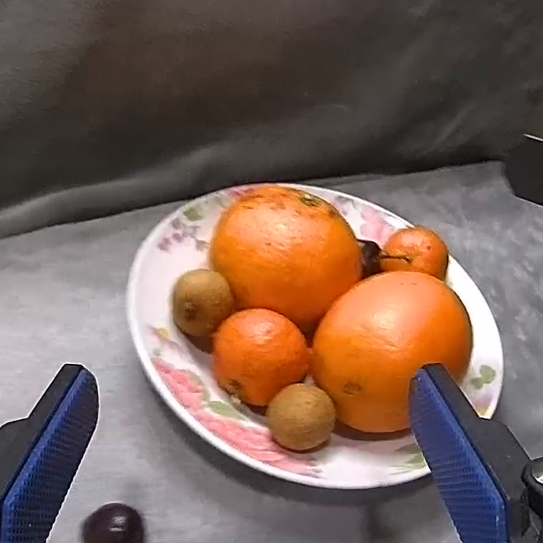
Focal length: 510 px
Pretend the robot grabs the flowered plate near column 173, row 248 and brings it to the small round brown fruit near column 302, row 416. Does the gripper carry it left or right in the frame? right
To get the flowered plate near column 173, row 248 onto the small round brown fruit near column 302, row 416, is the required image direction down or up? down
Is the width of the small round brown fruit near column 302, row 416 over 4 centimeters? no
